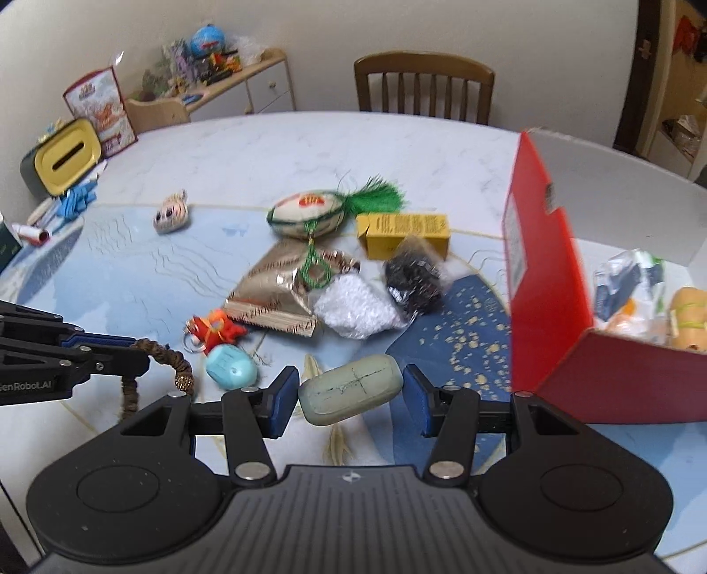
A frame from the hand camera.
The vector from the surface at x=204, y=417 to the surface at x=367, y=194 has a length of 31.5 centimetres.
The estimated depth of the surface at x=204, y=417 from the camera is 8.3 centimetres.
The distance between the camera and the surface at x=415, y=98 comes out to 94.8 centimetres.
From the lens, the surface at x=535, y=309 is about 18.0 centimetres away.
The surface at x=221, y=272 appears at a camera distance of 30.2 centimetres.
